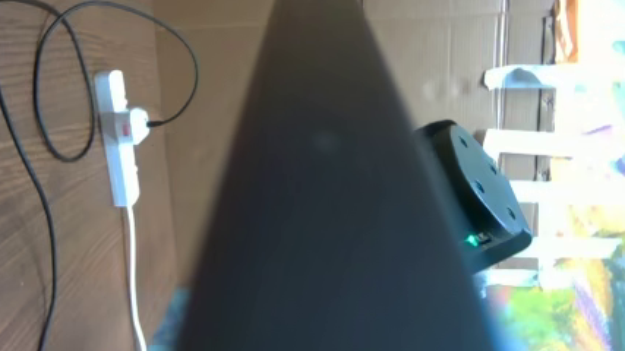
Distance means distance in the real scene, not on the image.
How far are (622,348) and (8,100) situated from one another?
1.40 metres

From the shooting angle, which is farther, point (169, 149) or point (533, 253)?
point (533, 253)

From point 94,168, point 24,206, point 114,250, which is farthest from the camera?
point 114,250

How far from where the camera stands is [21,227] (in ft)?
1.47

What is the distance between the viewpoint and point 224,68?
1012mm

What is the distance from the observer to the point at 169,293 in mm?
1005

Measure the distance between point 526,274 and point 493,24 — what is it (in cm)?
58.0

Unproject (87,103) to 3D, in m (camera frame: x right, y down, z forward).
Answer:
(-0.304, -0.097, 0.613)

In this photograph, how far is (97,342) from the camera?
62.0 centimetres

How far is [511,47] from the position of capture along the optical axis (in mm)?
1046

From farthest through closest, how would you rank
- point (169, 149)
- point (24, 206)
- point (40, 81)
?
point (169, 149), point (40, 81), point (24, 206)

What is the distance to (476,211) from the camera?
0.665 ft

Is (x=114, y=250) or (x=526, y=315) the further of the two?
(x=526, y=315)

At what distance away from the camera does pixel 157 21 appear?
0.95 meters

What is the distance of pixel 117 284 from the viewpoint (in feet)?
2.30

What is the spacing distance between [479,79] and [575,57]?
0.21 m

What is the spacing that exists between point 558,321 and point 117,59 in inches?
45.07

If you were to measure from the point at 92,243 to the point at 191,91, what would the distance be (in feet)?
1.59

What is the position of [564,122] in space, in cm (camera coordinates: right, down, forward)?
(55.0, -11.8, 108.8)

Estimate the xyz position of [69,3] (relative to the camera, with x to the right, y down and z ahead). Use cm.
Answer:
(-30.7, -21.7, 56.8)

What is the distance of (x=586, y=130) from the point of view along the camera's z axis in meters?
1.09

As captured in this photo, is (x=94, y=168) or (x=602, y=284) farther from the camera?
(x=602, y=284)

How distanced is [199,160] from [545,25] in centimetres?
79.7
